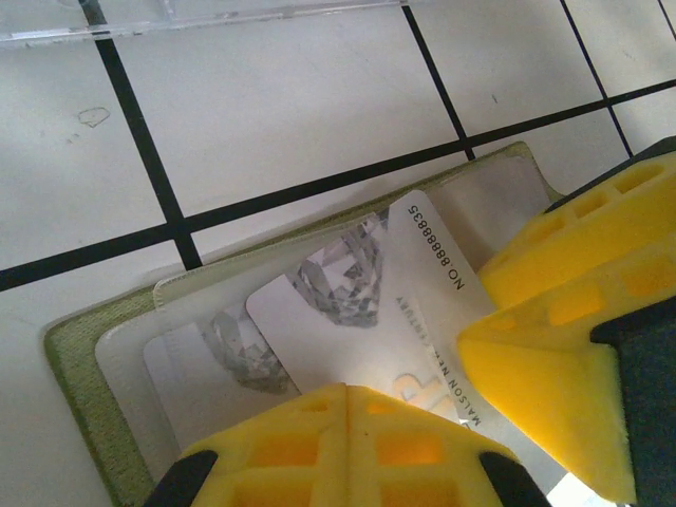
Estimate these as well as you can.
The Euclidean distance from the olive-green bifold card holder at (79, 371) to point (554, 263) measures 11.0 centimeters.
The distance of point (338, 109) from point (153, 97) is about 5.1 centimeters.
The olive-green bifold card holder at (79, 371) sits 8.1 centimeters from the camera.
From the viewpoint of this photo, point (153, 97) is 10.0 centimeters away.
